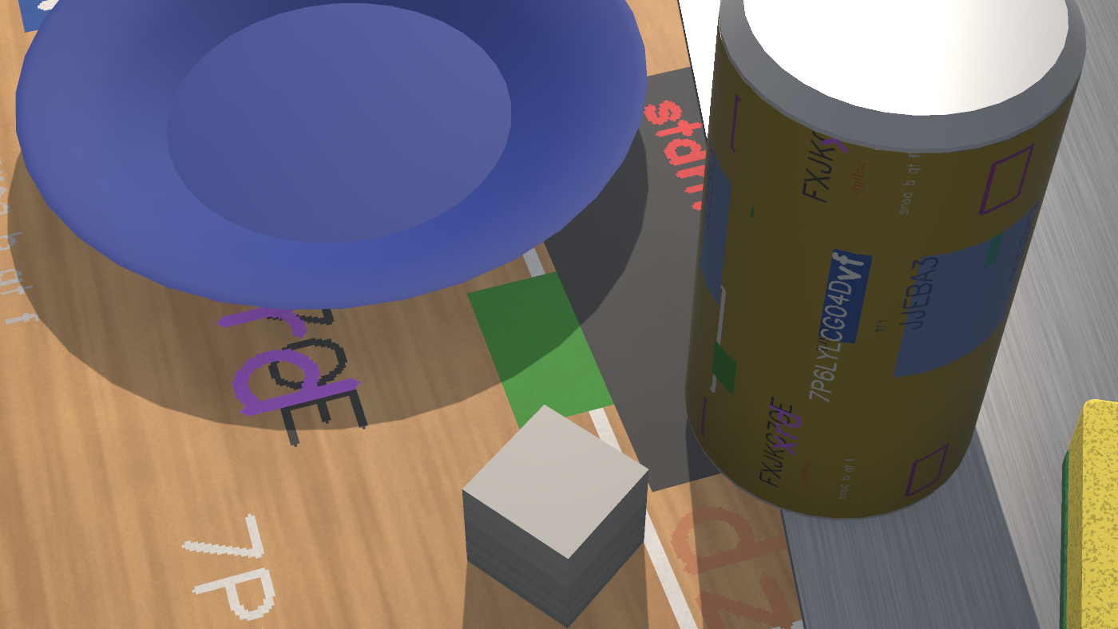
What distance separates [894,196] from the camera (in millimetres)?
315

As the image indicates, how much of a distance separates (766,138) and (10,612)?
193 millimetres

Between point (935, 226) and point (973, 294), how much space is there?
26 millimetres

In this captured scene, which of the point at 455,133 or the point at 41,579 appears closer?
the point at 41,579

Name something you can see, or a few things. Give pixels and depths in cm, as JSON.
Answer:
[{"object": "can", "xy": [866, 236], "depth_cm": 32.4}]

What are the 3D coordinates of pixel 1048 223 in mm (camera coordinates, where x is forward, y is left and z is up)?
(456, -124, 23)

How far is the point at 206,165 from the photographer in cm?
46.6

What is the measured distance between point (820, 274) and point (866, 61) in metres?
0.04

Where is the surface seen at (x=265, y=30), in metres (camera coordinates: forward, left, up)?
(0.500, 0.081, 0.079)

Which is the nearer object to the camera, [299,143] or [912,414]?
[912,414]

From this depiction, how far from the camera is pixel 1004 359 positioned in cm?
42.8

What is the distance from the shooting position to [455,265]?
42.6 cm

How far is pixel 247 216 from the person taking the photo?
45.5 cm

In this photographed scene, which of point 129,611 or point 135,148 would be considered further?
point 135,148

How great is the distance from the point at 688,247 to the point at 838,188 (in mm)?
138

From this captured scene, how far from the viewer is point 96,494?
0.41m

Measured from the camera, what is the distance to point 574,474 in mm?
376

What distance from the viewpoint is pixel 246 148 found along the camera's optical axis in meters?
0.47
